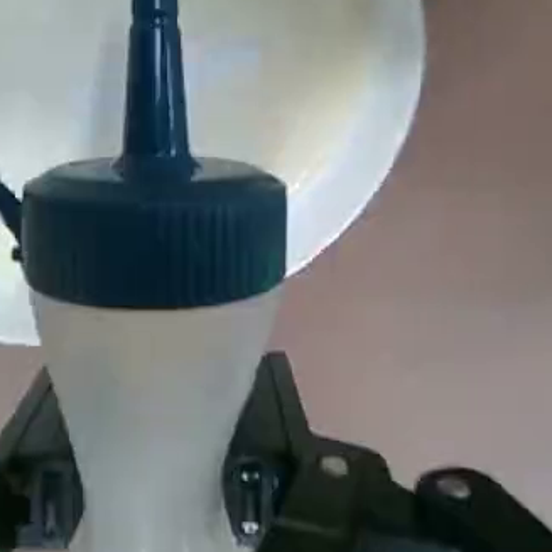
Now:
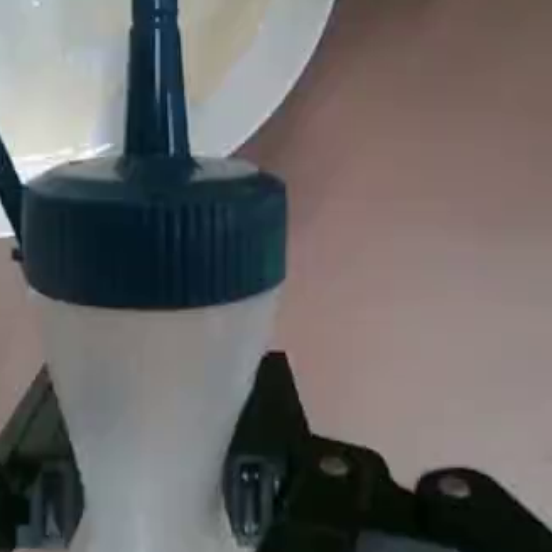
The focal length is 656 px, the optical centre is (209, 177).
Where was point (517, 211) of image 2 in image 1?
[536, 285]
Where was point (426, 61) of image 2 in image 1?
[461, 167]
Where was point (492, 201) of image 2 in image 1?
[514, 277]
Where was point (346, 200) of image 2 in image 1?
[390, 284]
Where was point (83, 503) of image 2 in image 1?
on the gripper
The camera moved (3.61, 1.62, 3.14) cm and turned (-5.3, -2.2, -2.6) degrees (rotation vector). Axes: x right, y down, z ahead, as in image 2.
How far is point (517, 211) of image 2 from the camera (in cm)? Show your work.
Same point in image 1: (536, 285)
Lens distortion: small
With the camera's turn undone = (536, 285) rotated by (5.3, 2.2, 2.6) degrees = (560, 240)
Parallax in x = 560 - 517 = 43 px
Pixels from centre = 560 - 209 = 351 px
Depth = (focal length * move right - pixels from centre * move ahead) / parallax = (656 * 3.61 - 351 * 3.14) / 43 = (2368.16 - 1102.14) / 43 = 1266.02 / 43 = 29.4 cm
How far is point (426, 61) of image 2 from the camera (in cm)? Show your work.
Same point in image 1: (461, 167)
Lens distortion: small
With the camera's turn undone = (461, 167) rotated by (5.3, 2.2, 2.6) degrees = (493, 118)
Parallax in x = 493 - 426 = 67 px
Pixels from centre = 493 - 209 = 284 px
Depth = (focal length * move right - pixels from centre * move ahead) / parallax = (656 * 3.61 - 284 * 3.14) / 67 = (2368.16 - 891.76) / 67 = 1476.4 / 67 = 22.0 cm
